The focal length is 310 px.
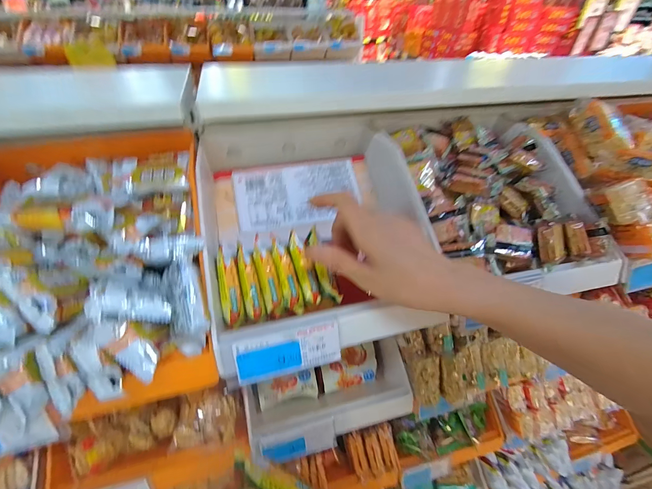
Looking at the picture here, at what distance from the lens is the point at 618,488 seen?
2.620 ft

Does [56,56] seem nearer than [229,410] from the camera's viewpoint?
No

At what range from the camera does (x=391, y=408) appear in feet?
1.379

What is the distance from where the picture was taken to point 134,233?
287 millimetres

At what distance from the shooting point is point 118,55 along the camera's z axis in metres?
1.550

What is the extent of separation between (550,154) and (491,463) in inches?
25.24

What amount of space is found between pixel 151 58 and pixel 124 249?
1.804 meters

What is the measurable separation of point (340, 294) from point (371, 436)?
0.340 meters

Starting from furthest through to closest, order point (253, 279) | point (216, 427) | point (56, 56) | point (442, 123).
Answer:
point (56, 56), point (442, 123), point (216, 427), point (253, 279)

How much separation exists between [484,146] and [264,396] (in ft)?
1.525

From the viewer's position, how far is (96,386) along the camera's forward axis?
21.1 centimetres

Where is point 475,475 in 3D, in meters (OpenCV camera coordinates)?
(0.323, 0.499, 0.667)

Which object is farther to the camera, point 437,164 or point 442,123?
point 442,123

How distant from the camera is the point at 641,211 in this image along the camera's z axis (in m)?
0.300

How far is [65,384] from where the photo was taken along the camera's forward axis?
0.206 meters

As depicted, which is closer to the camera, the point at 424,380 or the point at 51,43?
the point at 424,380

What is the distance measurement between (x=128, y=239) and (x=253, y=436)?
0.272 m

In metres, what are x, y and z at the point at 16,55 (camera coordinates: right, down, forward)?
(-1.404, -0.856, 1.402)

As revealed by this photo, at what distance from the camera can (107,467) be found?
364 mm

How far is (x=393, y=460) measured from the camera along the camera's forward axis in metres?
0.519

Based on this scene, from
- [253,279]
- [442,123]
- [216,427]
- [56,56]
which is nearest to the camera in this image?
[253,279]

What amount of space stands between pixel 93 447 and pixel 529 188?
23.70 inches

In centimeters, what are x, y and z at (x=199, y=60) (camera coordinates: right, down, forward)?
(-66.9, -97.6, 163.7)
